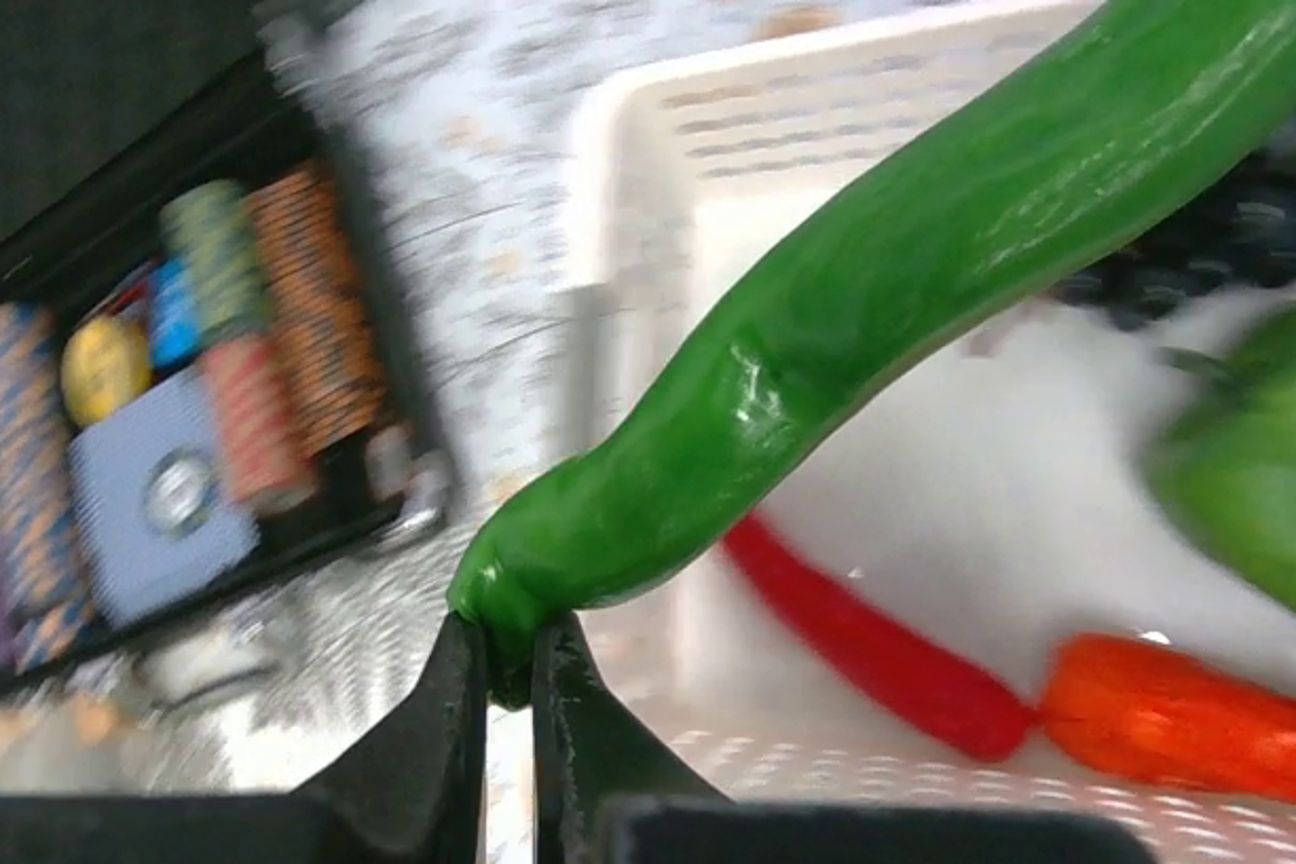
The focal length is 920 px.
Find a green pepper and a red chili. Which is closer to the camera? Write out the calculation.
Green pepper: at (1134, 110), depth ≈ 8.5 cm
Red chili: at (941, 691), depth ≈ 26.1 cm
Compare the depths: 8.5 < 26.1
Closer to the camera: green pepper
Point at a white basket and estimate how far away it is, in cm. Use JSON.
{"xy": [724, 136], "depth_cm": 29.4}
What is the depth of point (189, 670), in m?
0.44
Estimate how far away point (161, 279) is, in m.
0.44
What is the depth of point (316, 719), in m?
0.40
